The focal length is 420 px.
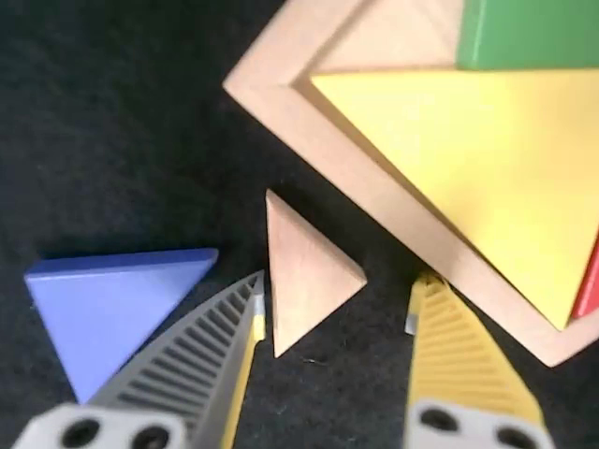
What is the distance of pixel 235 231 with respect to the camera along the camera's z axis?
106mm

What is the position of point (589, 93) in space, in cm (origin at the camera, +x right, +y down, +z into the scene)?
(6.3, -2.7, 9.0)

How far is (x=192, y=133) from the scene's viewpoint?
0.312 feet

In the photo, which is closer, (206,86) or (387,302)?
(206,86)

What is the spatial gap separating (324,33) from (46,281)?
8.5 centimetres

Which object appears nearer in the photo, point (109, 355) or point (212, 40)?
point (212, 40)

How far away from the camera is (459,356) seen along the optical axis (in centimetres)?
9.0

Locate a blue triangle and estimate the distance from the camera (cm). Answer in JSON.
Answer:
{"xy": [108, 303], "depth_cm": 10.6}

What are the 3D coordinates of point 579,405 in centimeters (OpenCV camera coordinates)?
(9.4, 6.1, 13.8)

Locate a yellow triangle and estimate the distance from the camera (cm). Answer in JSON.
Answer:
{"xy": [476, 159], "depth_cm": 9.7}

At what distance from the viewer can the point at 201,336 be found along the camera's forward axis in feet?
0.318

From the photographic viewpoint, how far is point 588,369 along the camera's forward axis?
0.130 m

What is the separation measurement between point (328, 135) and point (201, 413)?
0.200 ft

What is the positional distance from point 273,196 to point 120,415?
0.054m

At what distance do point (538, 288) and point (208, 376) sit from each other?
87 millimetres

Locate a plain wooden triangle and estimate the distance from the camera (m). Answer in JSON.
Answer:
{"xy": [305, 276], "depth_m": 0.104}

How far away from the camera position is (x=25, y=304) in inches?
4.51

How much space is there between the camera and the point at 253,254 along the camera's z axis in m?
0.109

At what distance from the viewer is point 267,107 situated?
0.296 ft
